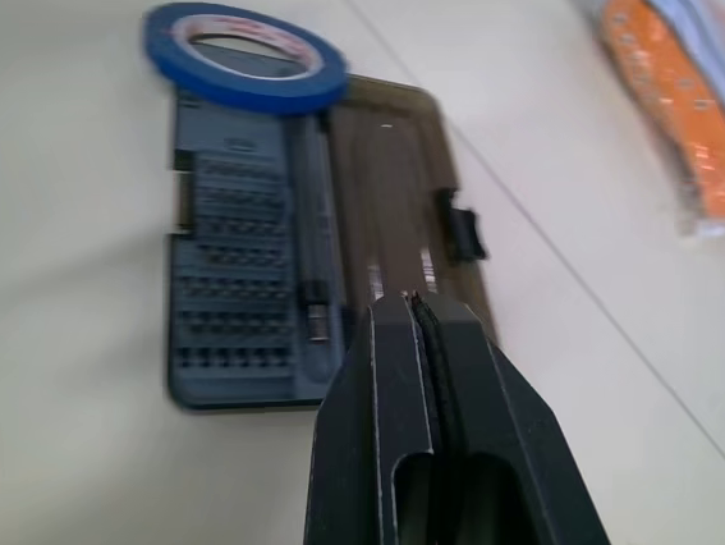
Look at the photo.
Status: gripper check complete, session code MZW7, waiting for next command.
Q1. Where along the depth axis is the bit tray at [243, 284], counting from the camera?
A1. Approx. 22.4 cm

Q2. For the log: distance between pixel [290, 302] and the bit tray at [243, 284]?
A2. Approx. 2.3 cm

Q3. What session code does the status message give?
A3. The session code is MZW7.

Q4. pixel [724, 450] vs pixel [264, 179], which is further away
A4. Pixel [724, 450]

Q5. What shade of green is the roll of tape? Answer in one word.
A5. Blue

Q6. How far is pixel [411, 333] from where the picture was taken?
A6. Approx. 7.4 cm

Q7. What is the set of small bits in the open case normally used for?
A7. Driving screws

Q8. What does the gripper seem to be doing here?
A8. The gripper seems to be hovering closed near an open bit case on a white surface.

